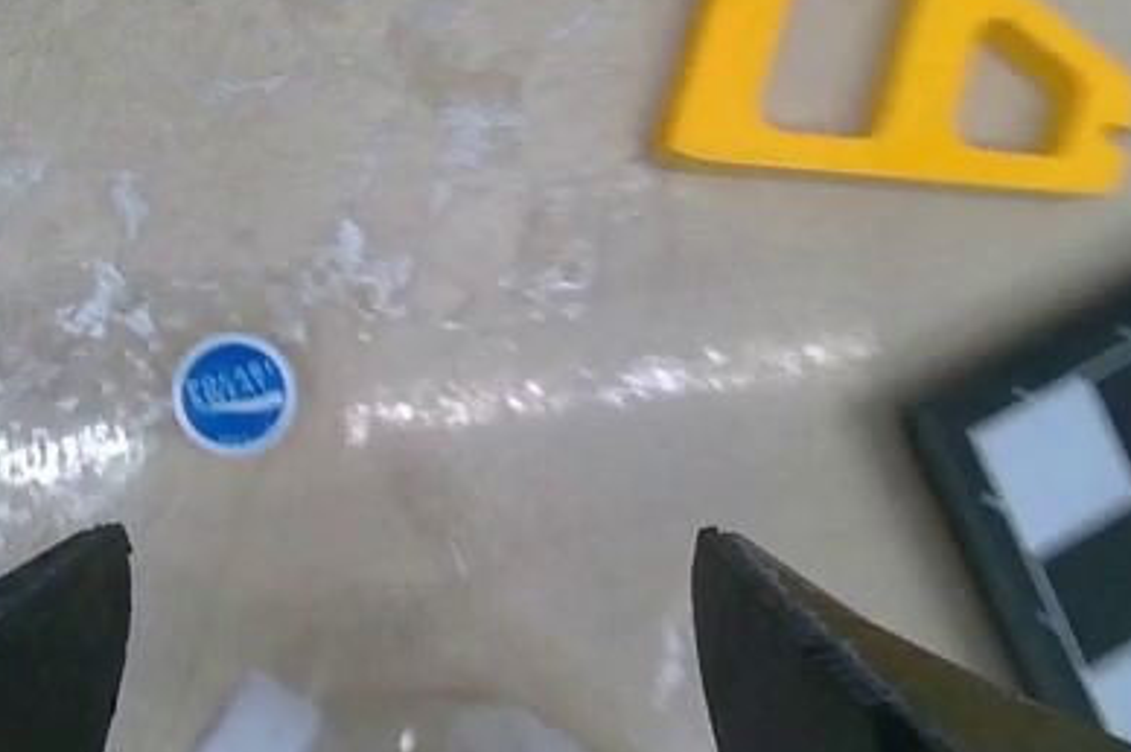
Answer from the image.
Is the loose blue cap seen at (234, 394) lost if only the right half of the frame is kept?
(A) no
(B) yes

B

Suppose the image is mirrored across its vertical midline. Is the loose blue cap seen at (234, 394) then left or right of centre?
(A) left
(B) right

B

